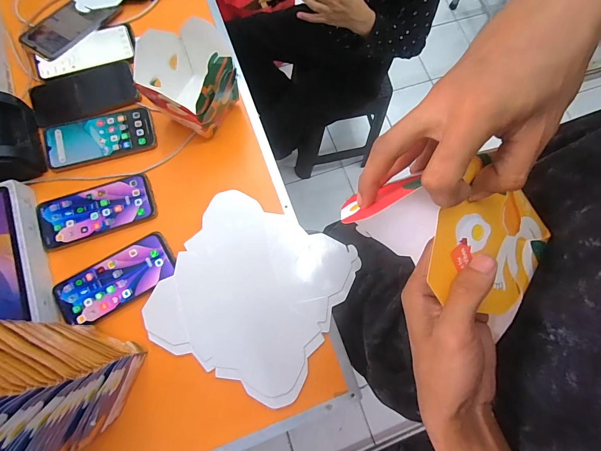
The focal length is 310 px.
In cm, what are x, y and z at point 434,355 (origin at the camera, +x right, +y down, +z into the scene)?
(8.6, 8.3, 20.2)

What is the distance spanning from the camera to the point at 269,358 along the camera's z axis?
463 millimetres

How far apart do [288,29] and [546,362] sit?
1.00 meters

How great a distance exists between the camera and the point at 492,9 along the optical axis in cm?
177.8

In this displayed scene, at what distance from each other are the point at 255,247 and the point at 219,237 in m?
0.06

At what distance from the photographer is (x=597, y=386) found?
17.5cm

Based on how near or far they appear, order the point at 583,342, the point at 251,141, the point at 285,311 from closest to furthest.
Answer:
the point at 583,342 < the point at 285,311 < the point at 251,141

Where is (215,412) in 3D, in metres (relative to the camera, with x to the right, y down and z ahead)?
(-0.169, 0.370, 0.622)

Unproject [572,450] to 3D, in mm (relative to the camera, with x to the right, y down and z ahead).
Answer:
(158, 130, 182)

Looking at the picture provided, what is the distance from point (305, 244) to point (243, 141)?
205 millimetres

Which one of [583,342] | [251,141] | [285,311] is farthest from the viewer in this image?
[251,141]

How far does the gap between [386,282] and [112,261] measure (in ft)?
1.33

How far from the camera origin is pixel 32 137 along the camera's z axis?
0.53 m

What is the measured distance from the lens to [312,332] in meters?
0.47

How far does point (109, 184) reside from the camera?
0.51m

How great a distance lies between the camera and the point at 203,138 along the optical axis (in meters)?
0.53

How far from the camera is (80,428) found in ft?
1.04

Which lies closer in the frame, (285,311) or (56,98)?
(285,311)

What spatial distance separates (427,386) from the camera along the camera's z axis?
0.21 meters

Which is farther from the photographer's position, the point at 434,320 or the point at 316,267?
the point at 316,267

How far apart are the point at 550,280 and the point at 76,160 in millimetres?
637

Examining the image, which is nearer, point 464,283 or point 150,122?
point 464,283

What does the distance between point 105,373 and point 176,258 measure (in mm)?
184
